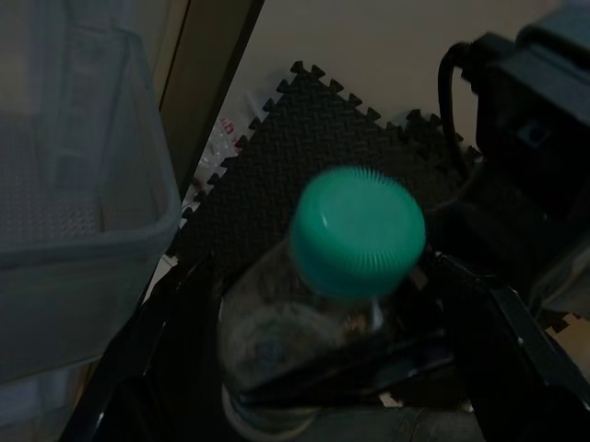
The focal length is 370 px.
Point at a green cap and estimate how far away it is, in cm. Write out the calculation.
Pixel: (359, 231)
Edge pixels: (294, 211), (417, 261)
Apparent size = √((417 - 294)² + (261 - 211)²) = 133 px
True size ≈ 3.1 cm
Depth = focal length × true size / apparent size = 370 × 3.1 / 133 = 8.6 cm
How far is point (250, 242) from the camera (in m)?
0.832
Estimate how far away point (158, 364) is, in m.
0.068
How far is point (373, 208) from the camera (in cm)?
8.7
